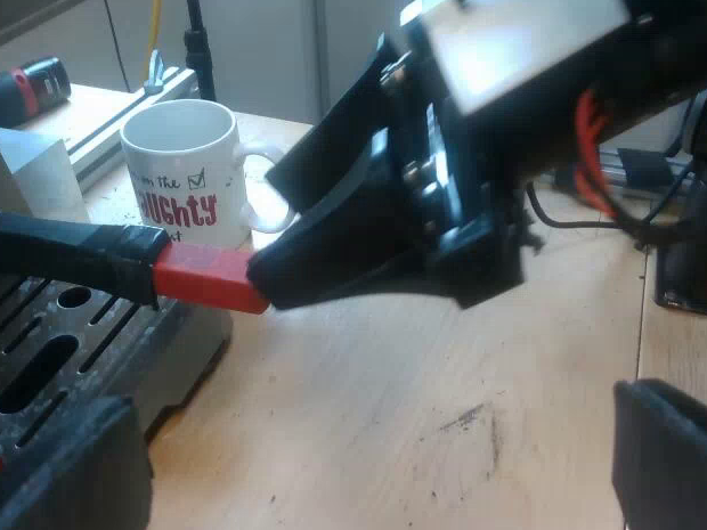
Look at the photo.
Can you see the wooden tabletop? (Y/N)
Y
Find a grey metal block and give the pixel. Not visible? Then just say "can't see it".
[30, 171]
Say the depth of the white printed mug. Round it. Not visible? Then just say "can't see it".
around 47cm
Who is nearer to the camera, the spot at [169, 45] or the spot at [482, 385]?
the spot at [482, 385]
